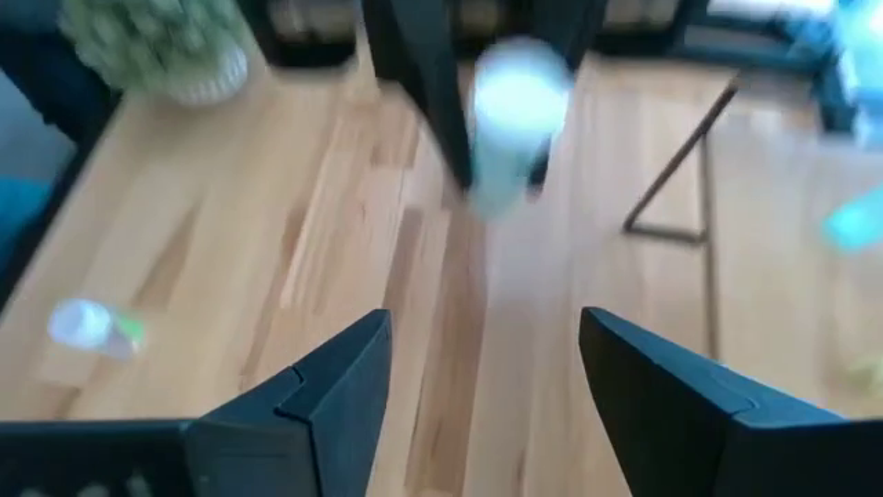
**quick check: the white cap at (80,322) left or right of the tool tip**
left

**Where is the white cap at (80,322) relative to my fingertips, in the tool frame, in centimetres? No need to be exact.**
27 left, 10 down, 18 forward

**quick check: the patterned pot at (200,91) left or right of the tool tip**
left

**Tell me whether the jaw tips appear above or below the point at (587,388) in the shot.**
Above

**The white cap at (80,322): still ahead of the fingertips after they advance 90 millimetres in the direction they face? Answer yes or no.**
Yes

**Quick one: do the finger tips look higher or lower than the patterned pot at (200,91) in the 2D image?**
Lower

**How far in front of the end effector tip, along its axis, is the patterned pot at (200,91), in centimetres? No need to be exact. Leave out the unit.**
36

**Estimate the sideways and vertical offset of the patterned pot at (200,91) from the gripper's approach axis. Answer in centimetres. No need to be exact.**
25 left, 5 up

